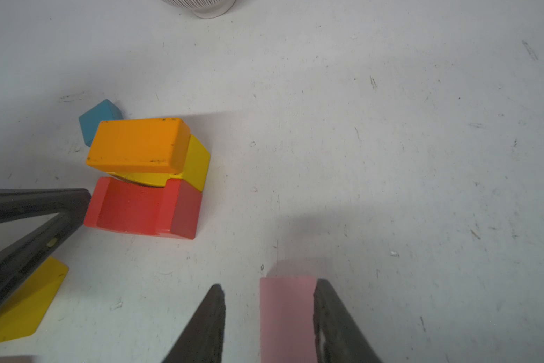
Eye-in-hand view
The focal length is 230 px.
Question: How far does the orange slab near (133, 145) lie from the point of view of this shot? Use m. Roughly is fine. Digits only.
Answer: 0.14

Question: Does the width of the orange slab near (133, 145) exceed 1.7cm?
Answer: yes

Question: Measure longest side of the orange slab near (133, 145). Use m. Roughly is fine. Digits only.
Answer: 0.06

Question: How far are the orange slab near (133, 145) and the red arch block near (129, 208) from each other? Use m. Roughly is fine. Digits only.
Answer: 0.04

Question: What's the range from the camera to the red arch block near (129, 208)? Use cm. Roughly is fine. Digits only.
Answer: 15

